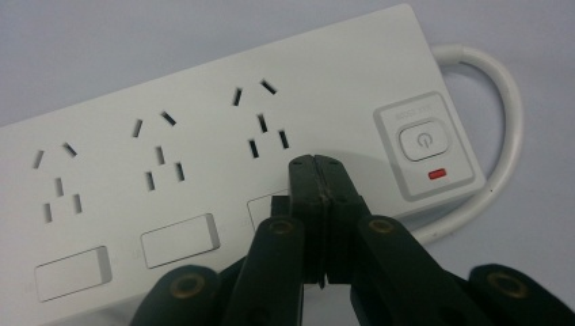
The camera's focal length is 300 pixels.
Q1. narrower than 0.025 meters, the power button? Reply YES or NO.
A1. YES.

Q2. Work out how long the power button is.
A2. 0.02 meters.

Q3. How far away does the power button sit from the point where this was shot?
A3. 0.11 meters.

